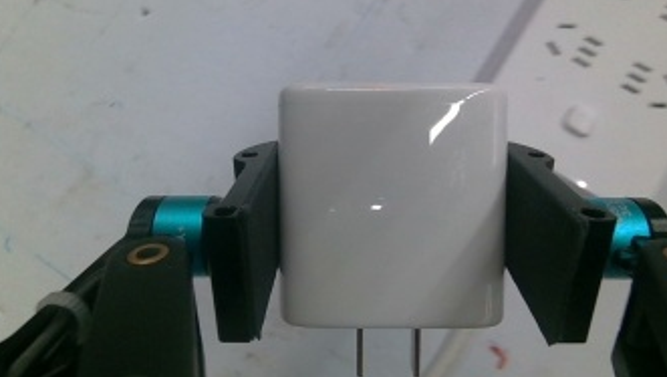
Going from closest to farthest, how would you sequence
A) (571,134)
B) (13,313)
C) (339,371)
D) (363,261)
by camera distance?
(363,261) < (571,134) < (339,371) < (13,313)

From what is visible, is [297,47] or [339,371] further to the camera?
[297,47]

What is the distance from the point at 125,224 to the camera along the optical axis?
0.24 meters

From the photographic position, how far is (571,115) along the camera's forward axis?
19.5 cm

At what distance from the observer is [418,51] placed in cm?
23.8

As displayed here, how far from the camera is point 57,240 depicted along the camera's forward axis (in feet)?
0.79

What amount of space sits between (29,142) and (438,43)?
237 millimetres

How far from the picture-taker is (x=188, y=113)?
0.24 metres

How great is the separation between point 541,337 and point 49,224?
261 millimetres

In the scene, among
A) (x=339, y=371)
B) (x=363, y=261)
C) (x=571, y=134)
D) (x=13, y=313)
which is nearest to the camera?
(x=363, y=261)

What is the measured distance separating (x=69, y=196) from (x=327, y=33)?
6.63 inches

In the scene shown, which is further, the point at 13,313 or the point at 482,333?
the point at 13,313

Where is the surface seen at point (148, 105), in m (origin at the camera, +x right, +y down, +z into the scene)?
(-0.104, -0.047, 0.248)

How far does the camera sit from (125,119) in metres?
0.25

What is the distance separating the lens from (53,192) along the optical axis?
0.804 feet

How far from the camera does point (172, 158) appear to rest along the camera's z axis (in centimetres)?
24.1

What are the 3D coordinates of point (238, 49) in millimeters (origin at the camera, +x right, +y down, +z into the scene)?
(-54, -79, 249)

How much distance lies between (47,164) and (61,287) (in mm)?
69

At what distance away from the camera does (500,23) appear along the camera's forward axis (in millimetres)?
236

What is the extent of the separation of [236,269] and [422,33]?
20.2 centimetres

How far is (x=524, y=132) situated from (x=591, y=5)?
2.93 inches

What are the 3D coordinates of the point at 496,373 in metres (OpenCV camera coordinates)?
(0.078, 0.088, 0.208)
